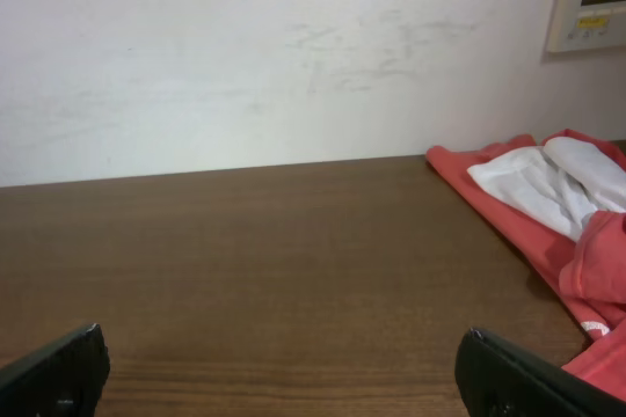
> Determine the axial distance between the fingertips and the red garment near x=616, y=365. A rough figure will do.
Still 0.12 meters.
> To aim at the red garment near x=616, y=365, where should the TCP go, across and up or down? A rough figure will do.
0.23 meters to the right and 0.14 meters down should do it.
